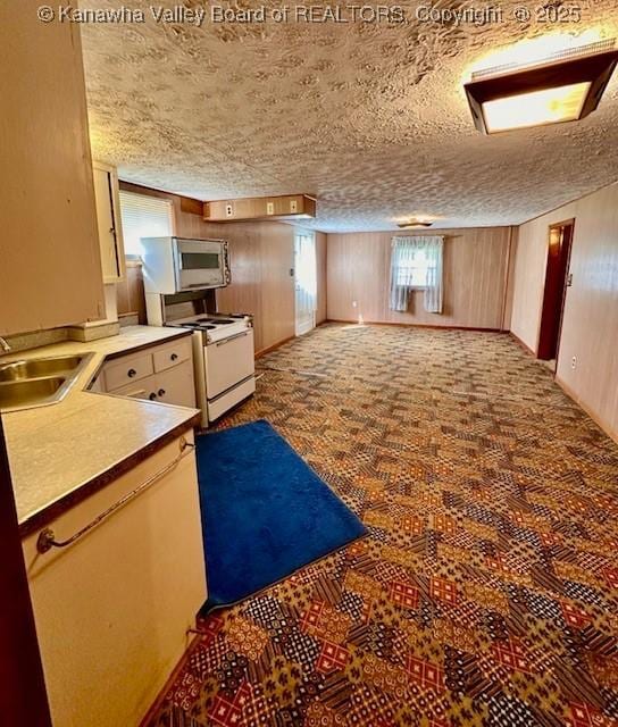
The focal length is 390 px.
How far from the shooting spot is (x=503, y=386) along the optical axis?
4.54 m

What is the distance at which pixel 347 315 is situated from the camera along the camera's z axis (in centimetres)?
916

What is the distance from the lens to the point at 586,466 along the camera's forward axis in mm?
2797

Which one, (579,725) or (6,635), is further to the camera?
(579,725)

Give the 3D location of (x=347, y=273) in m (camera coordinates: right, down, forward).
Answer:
(0.87, -2.06, 8.93)

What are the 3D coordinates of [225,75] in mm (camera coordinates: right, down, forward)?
(-334, -1150, 1567)

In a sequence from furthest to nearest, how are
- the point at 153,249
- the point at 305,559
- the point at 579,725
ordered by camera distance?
the point at 153,249, the point at 305,559, the point at 579,725

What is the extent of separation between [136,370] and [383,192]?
9.87 feet

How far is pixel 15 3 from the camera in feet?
2.00

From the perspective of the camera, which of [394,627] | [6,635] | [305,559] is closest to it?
[6,635]

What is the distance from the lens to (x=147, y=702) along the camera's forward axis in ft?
4.15

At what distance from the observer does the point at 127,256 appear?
3.51 metres

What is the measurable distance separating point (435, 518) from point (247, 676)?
130cm

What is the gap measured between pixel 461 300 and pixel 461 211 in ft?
9.36

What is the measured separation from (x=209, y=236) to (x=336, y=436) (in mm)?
2873

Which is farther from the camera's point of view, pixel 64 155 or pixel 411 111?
pixel 411 111

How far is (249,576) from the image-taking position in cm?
185

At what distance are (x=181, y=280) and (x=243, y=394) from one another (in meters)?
1.29

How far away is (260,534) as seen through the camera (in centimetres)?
214

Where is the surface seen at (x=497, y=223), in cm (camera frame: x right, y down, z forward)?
(333, -249, 695)

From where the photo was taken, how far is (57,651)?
3.10 feet

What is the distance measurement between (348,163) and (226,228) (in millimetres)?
2421
